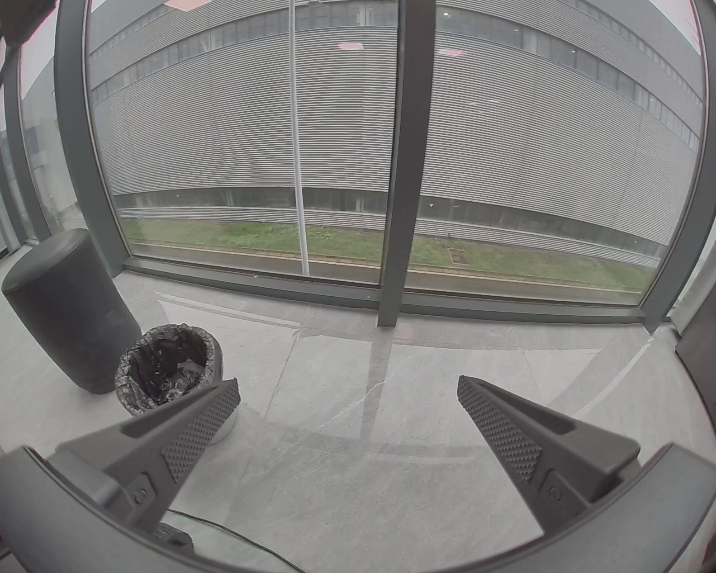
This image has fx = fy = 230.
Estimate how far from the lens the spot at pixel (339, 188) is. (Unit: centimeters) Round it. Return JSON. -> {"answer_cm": 71}
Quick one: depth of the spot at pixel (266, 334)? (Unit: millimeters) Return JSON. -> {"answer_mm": 750}
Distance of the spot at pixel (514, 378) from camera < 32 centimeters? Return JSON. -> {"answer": false}
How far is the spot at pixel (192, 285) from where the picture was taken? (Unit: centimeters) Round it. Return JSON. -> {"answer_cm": 91}
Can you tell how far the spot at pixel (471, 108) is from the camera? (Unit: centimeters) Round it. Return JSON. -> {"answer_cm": 49}
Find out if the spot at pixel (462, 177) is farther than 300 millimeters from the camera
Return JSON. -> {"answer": true}
